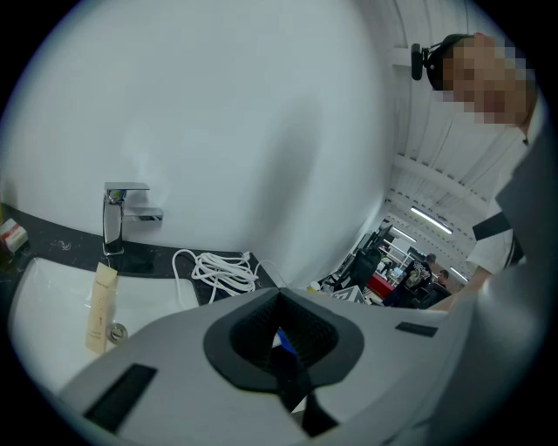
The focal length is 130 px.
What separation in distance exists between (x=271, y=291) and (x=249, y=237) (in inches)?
28.14

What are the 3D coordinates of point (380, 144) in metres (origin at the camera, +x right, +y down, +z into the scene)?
(1.452, -1.151, 1.462)

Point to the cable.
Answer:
(219, 271)

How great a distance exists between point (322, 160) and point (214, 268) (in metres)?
0.92

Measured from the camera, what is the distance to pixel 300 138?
0.64m

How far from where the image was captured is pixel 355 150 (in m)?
1.09

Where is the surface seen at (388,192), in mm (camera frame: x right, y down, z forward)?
(4177, -1179, 4184)

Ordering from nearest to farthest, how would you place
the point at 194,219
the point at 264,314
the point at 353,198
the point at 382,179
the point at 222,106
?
the point at 264,314 < the point at 222,106 < the point at 194,219 < the point at 353,198 < the point at 382,179

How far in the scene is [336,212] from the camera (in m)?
1.52

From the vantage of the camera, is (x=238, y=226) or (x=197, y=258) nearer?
(x=197, y=258)

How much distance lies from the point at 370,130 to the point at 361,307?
1772 mm

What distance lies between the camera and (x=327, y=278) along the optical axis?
12.184ft

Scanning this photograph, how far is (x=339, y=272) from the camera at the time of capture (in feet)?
14.09

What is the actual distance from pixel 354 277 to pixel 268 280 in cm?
206.7

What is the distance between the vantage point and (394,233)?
5.12 metres

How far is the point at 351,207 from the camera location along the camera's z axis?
182.7cm

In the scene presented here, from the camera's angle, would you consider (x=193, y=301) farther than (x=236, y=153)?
No

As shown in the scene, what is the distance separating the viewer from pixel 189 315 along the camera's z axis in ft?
0.19
